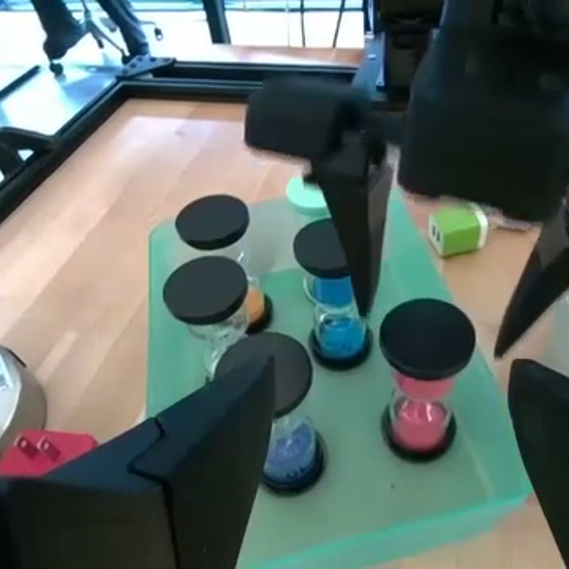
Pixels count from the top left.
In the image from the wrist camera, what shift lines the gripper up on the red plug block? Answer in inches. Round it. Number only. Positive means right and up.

[-7, -4]

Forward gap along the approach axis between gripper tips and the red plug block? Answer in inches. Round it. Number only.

5

